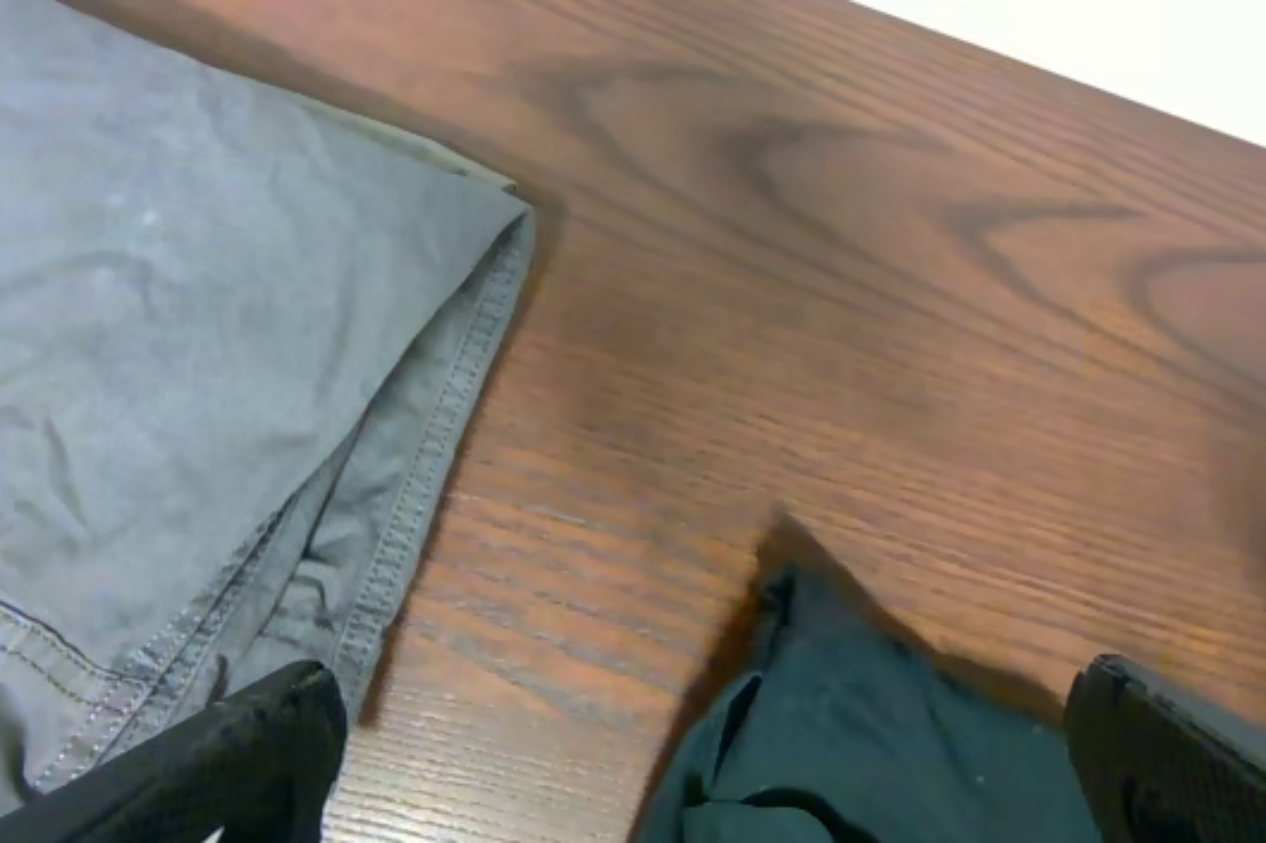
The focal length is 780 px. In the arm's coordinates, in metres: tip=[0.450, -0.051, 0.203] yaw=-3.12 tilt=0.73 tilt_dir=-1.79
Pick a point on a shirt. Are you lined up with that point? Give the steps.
Shirt: pixel (703, 796)
Going straight down, the gripper lands at: (587, 645)
Error right in the image ≈ 0.046 m
Error up in the image ≈ -0.054 m
Image right, in the arm's axes = (cos(yaw), sin(yaw)) = (cos(-3.12), sin(-3.12)) = (-1.000, -0.022)
Image up, in the arm's axes = (-sin(yaw), cos(yaw)) = (0.022, -1.000)
Move = error right * image right + error up * image up = 0.046 * (-1.000, -0.022) + (-0.054) * (0.022, -1.000) = (-0.047, 0.053) m
Target = tip + move = (0.450, -0.051) + (-0.047, 0.053) = (0.403, 0.002) m
Distance to move = sqrt((-0.047)^2 + 0.053^2) = 0.071 m
Lined up (within 0.02 m)? 0.071 >= 0.02, so no
